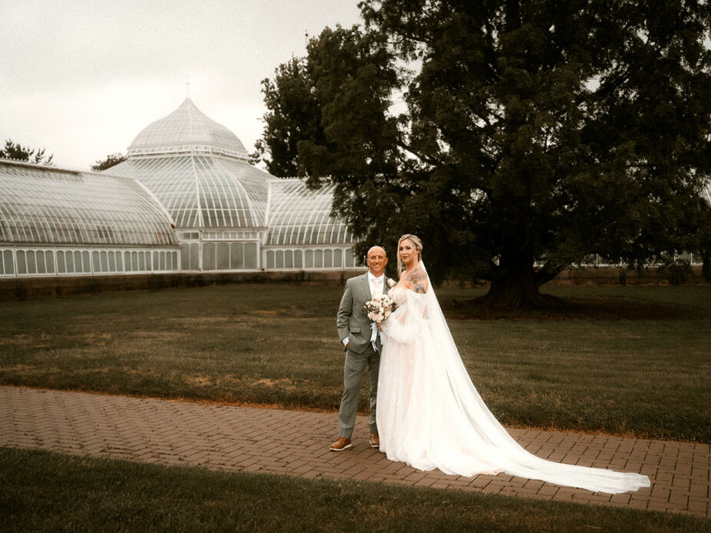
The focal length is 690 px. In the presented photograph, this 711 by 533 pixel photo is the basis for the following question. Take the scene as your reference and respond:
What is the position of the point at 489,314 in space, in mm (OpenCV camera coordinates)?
(4046, 1456, 20785)

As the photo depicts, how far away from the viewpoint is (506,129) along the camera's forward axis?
1945 cm

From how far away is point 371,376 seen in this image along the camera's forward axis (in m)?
7.28

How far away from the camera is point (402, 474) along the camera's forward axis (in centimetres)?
617

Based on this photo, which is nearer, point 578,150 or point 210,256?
point 578,150

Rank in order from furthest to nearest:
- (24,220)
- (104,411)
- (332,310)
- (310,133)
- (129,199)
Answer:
(310,133), (129,199), (24,220), (332,310), (104,411)

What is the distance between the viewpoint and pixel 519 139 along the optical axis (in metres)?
17.6

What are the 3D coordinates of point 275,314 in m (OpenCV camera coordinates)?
(-2.48, 1.50, 21.55)

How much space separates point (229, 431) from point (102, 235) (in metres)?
30.9

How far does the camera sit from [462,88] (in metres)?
19.8

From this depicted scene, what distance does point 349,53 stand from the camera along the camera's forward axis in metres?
21.8

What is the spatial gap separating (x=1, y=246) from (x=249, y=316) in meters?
16.0

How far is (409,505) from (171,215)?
38373mm

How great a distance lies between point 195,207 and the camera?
4129 centimetres

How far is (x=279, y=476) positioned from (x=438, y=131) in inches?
611

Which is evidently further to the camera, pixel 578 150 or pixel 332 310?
pixel 332 310

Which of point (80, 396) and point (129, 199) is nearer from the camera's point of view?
point (80, 396)

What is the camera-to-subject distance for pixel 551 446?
6.95m

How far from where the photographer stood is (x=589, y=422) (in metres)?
7.68

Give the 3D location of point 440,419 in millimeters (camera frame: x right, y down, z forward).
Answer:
(826, 1488, 6700)

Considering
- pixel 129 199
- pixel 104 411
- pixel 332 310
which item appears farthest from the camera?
pixel 129 199

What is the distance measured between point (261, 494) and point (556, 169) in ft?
50.6

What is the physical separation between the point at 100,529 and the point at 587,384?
6.94 metres
